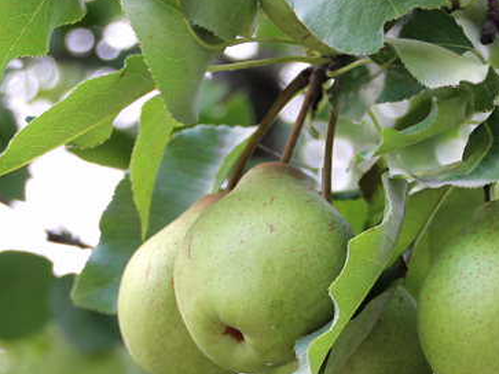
Input: Estimate the distance between the camera and the pear stem at <267, 124>.
(a) 0.960 metres
(b) 0.451 metres
(c) 0.212 metres
Output: b
Input: How far is the cluster of pear at <287, 271> from where the picture was taken?
(a) 0.755 metres
(b) 2.764 metres
(c) 1.444 metres
(d) 0.394 metres
Output: d
Input: Range to the green leaf at <347, 301>?
(a) 0.248 metres
(b) 0.169 metres
(c) 0.363 metres
Output: c
Input: From the camera's point of view, is the point at <157, 307> or the point at <190, 167> farther away?
(a) the point at <190, 167>
(b) the point at <157, 307>
Output: a
Input: Checking: how far is the point at <260, 289> from my camera right now?
(a) 0.391 metres
(b) 0.094 metres
(c) 0.192 metres
(d) 0.796 metres
Output: a
Input: Depth of the point at <476, 336> from the viewer?
(a) 0.187 metres
(b) 0.378 metres
Output: b
